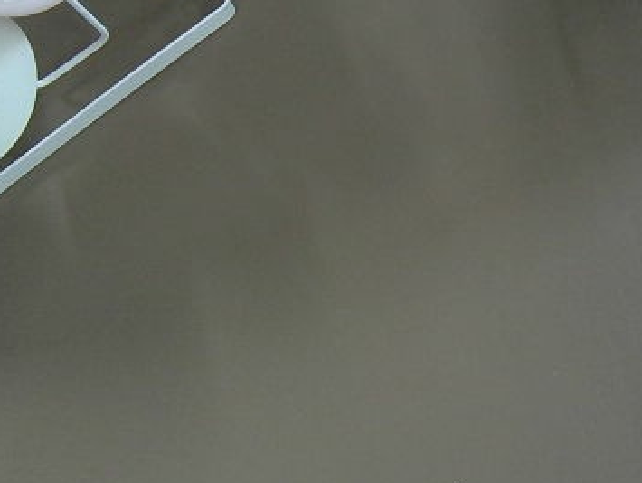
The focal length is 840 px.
- measured depth of the surface at (x=58, y=388): 41.8 centimeters
- the surface at (x=9, y=179) distance to camera: 43.0 centimeters
- the surface at (x=9, y=293) observed depth: 42.7 centimeters
- the surface at (x=420, y=248) to the surface at (x=357, y=46) straight line: 10.7 centimeters
